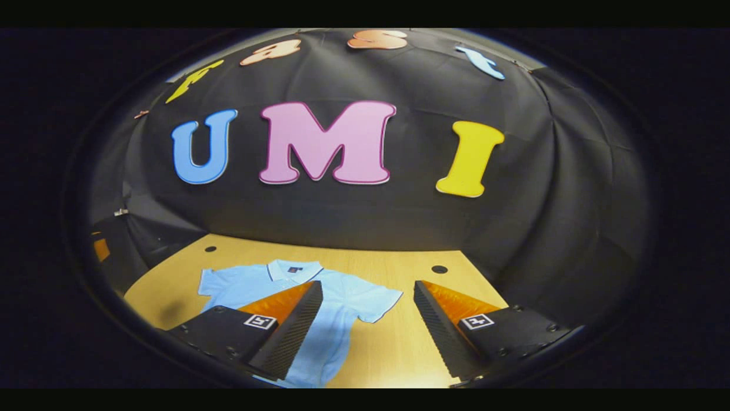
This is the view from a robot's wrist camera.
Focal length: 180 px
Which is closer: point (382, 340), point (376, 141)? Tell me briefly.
Looks like point (382, 340).
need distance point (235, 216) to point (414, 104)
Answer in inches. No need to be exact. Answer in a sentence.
That's roughly 31 in.
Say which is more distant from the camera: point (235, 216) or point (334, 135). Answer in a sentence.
I think point (235, 216).
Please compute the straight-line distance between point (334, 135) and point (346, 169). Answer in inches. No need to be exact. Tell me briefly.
Roughly 5 in.
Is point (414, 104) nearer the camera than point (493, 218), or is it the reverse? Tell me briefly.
Should be point (414, 104).
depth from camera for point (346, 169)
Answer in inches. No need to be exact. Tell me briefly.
Roughly 19 in from the viewpoint.
